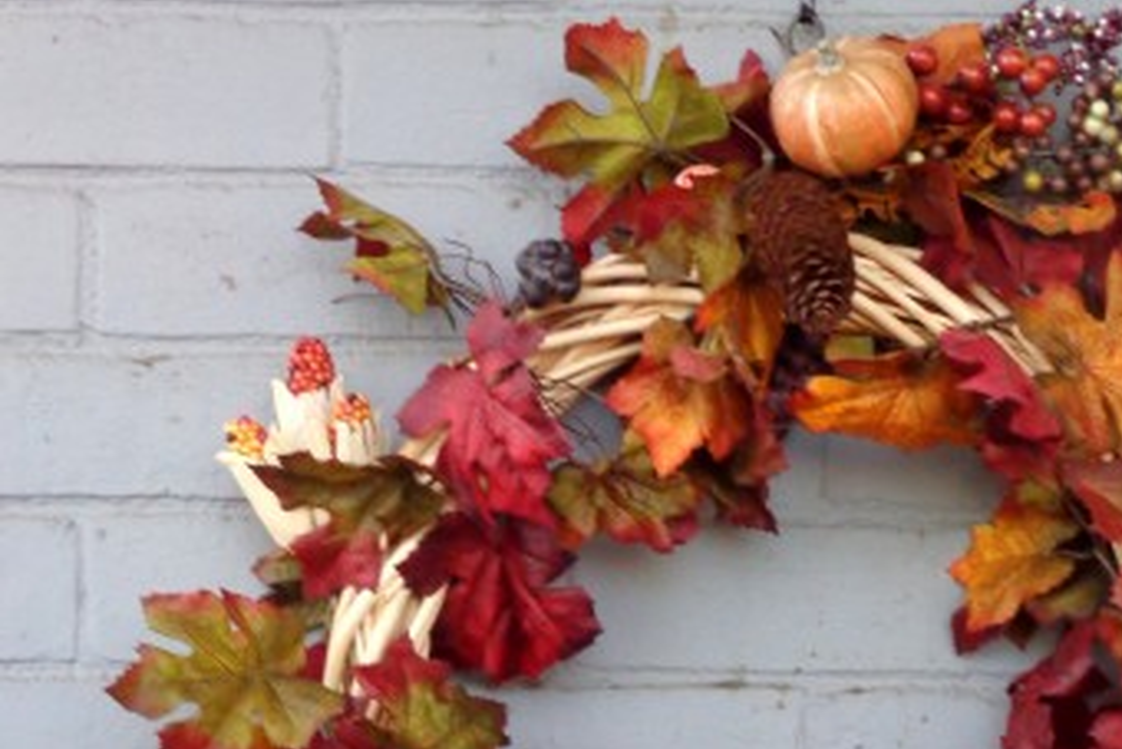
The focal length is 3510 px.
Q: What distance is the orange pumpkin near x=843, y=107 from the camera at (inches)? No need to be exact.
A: 54 in or so.
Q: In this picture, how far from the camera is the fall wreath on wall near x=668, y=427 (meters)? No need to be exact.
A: I'd say 1.42 m.
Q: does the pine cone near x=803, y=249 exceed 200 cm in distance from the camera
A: No
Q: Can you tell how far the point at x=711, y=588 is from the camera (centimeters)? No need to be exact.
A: Approximately 149 cm.
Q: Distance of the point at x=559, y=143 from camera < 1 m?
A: No
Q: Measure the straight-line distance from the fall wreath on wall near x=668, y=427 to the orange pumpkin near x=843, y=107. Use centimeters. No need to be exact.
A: Around 15 cm.
